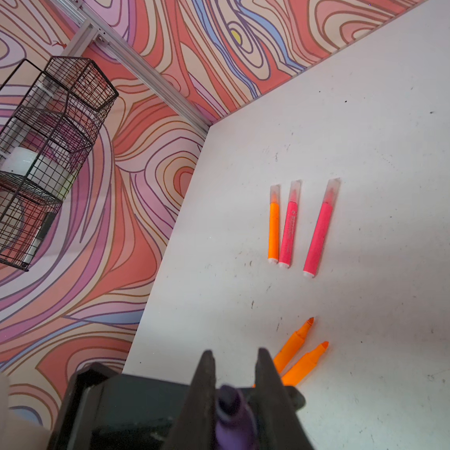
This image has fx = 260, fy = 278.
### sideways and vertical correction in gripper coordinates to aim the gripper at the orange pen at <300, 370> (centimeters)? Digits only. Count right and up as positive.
7.4, -19.3

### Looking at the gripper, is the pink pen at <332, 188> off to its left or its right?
right

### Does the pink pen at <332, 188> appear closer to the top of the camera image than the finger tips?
yes

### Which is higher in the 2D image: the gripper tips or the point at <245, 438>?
the gripper tips

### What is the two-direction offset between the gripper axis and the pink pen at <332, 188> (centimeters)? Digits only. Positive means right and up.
13.9, -5.3

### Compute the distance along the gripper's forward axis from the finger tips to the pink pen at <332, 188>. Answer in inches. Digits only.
11.7

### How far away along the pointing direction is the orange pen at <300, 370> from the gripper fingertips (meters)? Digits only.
0.132

